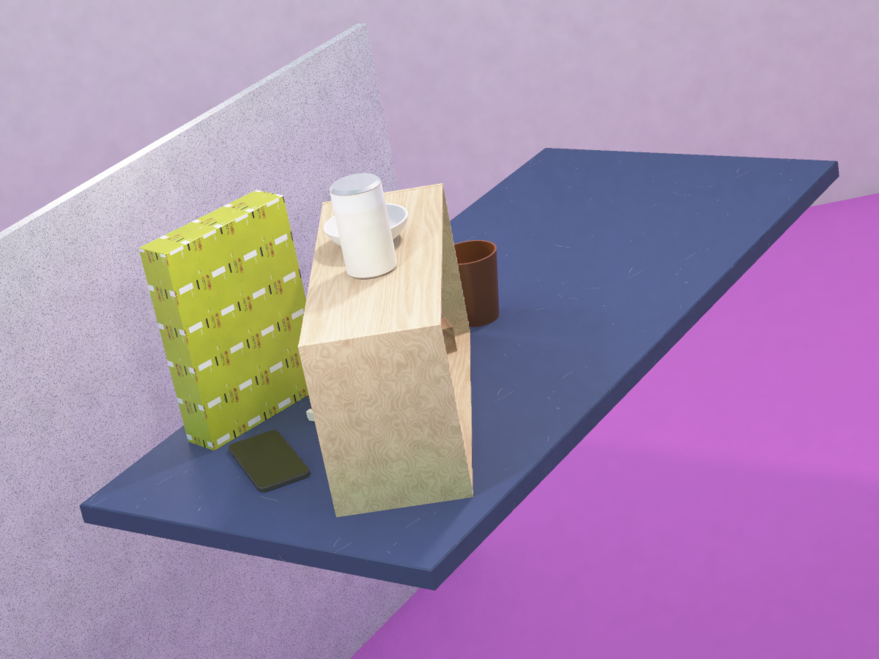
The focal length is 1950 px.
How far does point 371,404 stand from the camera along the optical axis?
2356mm

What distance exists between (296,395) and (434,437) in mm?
410

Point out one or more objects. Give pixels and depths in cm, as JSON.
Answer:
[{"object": "phone", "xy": [269, 460], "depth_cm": 257.2}, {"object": "can", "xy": [363, 226], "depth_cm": 244.1}]

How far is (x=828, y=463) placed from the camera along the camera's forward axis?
13.470 ft

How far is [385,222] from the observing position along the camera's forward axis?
2.459 m

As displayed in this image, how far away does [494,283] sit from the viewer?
112.04 inches

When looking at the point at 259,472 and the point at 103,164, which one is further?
the point at 103,164

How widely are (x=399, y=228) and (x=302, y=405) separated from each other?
1.075 ft

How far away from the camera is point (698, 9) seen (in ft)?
16.764

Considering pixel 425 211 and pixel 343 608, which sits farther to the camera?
pixel 343 608

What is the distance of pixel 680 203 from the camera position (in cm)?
315.8

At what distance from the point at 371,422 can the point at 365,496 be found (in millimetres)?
103

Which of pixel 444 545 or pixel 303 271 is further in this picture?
pixel 303 271

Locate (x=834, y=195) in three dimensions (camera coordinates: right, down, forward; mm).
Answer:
(1086, -369, 5360)

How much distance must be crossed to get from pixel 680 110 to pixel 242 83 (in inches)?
45.87

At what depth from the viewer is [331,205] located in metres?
2.742

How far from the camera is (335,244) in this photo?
260.5cm

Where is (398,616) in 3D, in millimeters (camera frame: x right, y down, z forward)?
(-80, 568, 3855)
